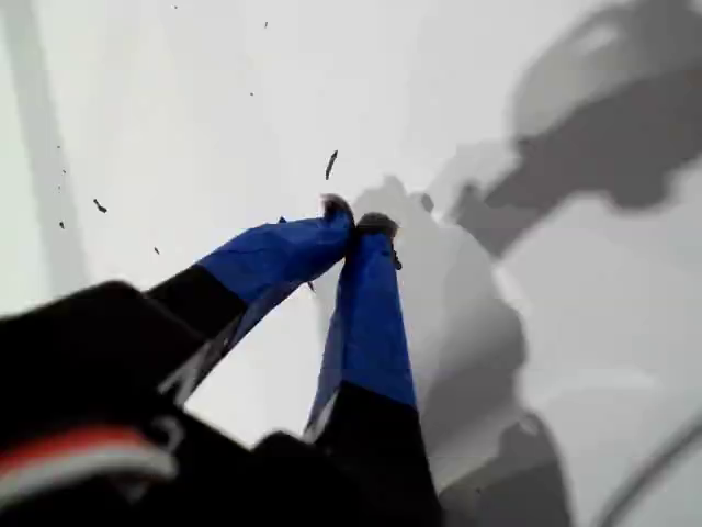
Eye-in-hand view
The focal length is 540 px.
lens-to-spot at pixel x=557, y=293 distance: 0.180 m
deeper object, the spot at pixel x=444, y=103 vs the spot at pixel x=191, y=178: the spot at pixel x=191, y=178
farther from viewpoint the spot at pixel x=543, y=87 vs the spot at pixel x=425, y=380: the spot at pixel x=425, y=380
